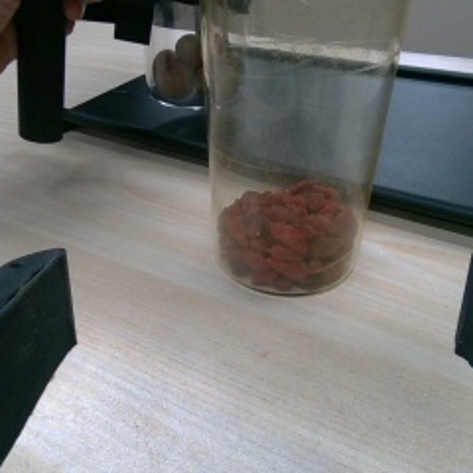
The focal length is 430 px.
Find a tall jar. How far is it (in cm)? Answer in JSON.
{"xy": [302, 56], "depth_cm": 12.3}
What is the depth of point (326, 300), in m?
0.174
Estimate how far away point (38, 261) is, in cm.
8.4
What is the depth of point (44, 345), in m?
0.081
